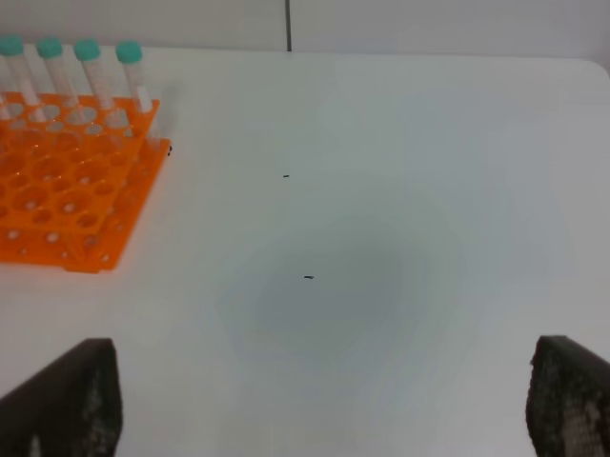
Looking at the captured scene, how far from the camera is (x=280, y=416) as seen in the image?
393mm

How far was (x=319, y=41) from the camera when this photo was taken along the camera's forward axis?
0.673m

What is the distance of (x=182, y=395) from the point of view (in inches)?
15.91

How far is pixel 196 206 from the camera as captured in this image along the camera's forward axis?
52.2cm

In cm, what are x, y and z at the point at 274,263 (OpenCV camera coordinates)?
(-2.7, 2.8, 47.9)

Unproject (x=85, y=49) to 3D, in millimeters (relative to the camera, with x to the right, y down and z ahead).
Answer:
(-184, -149, 487)

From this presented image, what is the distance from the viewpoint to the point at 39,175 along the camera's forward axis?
18.87 inches

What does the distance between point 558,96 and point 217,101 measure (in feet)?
1.185

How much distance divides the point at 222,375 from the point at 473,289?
0.204 meters

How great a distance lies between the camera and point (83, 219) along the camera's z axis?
1.475ft

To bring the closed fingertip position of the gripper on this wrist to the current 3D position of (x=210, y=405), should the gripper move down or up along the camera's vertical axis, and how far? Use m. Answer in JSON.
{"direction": "down", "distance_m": 0.090}

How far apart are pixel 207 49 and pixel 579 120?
0.417m

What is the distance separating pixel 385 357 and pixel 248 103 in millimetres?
324

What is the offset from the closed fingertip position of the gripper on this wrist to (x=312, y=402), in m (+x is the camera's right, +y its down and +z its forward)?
(0.001, 0.089, 0.280)

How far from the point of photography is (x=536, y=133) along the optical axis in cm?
58.2

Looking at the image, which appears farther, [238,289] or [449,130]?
[449,130]

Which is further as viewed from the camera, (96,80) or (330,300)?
(96,80)

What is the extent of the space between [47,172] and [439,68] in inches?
16.77

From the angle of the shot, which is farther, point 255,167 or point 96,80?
point 255,167

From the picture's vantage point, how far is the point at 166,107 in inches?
24.24

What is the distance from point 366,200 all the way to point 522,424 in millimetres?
225

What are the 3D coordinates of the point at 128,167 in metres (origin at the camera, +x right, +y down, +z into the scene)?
(-0.149, -0.052, 0.485)

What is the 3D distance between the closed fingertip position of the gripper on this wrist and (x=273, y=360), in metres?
0.309

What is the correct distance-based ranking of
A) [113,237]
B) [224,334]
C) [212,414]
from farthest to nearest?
[113,237] > [224,334] > [212,414]

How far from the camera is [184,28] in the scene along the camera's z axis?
67.4 centimetres

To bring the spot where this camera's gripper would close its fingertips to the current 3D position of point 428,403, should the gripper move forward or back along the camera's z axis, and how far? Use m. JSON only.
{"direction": "forward", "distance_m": 0.279}

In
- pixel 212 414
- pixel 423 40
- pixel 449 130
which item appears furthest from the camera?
pixel 423 40
